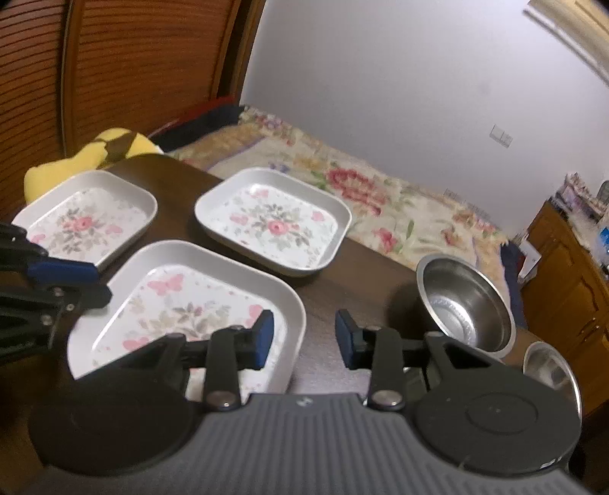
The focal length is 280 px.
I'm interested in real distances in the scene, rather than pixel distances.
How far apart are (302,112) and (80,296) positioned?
6.961 ft

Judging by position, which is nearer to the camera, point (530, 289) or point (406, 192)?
point (406, 192)

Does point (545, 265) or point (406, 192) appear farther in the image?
point (545, 265)

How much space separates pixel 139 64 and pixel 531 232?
2.437 metres

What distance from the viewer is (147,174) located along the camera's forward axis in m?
0.315

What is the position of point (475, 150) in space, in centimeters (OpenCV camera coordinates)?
(116.3, -69.3, 161.0)

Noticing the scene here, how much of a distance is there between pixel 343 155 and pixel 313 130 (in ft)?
2.867

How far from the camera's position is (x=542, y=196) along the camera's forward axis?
1.506 meters

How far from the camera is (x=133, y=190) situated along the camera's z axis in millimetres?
258

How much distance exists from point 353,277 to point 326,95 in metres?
1.922

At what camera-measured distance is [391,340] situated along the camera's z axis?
0.286 feet

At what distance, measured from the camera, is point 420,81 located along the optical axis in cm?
151.6

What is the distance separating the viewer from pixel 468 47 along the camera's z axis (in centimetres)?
123.3

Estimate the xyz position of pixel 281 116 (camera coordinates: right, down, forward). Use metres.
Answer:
(-0.195, -1.051, 2.027)

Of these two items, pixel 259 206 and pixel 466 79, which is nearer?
pixel 259 206

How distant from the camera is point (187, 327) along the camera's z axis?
18.9cm

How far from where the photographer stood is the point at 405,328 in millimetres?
248

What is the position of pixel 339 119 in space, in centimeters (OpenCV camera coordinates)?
(23.5, -95.5, 188.2)

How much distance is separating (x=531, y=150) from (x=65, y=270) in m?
2.252

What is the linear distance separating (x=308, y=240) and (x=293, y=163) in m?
0.815

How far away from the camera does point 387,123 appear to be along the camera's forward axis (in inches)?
69.63

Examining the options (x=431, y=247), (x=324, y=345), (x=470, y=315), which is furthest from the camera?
(x=431, y=247)

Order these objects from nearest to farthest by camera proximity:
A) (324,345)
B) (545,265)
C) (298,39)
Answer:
1. (324,345)
2. (545,265)
3. (298,39)
